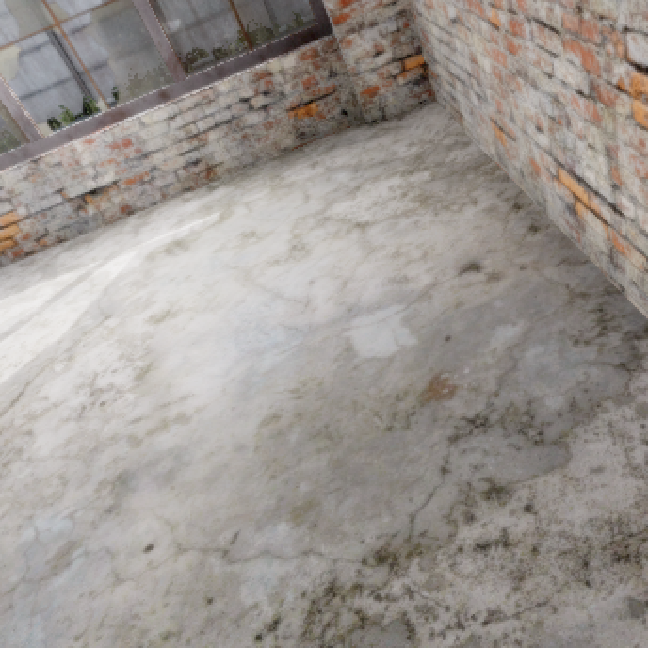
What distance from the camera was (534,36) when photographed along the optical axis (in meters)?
2.46

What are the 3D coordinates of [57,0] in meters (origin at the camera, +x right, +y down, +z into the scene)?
(-6.97, -8.53, 17.98)

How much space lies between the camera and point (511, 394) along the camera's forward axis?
223 centimetres

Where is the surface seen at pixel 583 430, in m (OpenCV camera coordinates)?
(0.90, 0.37, 1.96)

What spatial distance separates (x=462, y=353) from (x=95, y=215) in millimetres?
4224

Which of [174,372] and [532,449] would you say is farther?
[174,372]

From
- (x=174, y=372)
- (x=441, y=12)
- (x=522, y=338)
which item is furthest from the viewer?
(x=441, y=12)

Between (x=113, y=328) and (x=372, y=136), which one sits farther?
(x=372, y=136)

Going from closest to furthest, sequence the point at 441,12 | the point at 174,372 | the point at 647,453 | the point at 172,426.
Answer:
the point at 647,453 → the point at 172,426 → the point at 174,372 → the point at 441,12

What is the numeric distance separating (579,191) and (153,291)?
9.27ft

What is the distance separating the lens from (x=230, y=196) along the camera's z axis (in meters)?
5.16

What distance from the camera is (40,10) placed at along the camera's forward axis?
18027 millimetres

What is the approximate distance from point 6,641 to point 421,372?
186 cm

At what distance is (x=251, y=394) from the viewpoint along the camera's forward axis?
2.88 metres

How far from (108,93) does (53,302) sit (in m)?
16.3

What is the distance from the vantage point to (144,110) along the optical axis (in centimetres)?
539

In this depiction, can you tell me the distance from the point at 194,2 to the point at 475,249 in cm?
1769

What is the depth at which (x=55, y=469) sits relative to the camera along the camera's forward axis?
3.02 m

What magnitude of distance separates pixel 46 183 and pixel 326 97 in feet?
8.13

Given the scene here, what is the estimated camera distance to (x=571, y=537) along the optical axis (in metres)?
1.68

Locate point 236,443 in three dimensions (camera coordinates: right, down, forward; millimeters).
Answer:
(-366, 529, 2642)

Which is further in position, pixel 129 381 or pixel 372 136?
pixel 372 136

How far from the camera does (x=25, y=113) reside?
5.35m
